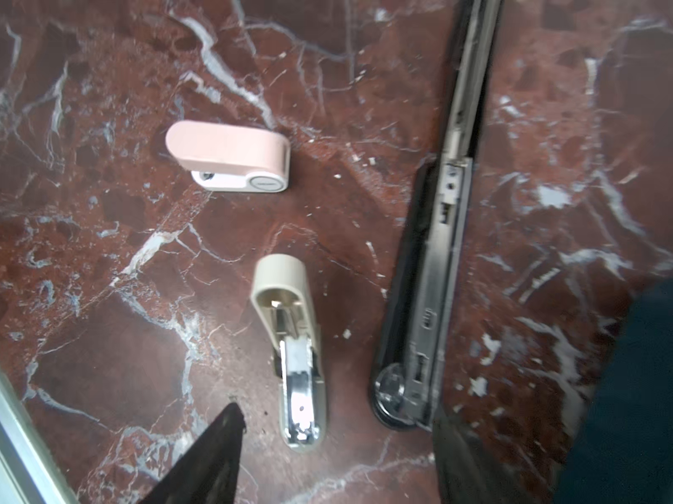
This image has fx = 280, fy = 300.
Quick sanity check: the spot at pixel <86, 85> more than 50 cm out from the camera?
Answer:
nope
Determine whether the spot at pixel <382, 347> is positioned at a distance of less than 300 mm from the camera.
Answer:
yep
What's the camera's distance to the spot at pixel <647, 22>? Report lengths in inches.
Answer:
about 8.2 in
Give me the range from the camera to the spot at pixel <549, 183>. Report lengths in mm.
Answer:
about 191 mm
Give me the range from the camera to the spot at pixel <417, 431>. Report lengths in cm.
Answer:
about 16.7 cm
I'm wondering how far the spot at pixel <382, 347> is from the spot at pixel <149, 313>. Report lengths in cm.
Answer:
about 14.9 cm
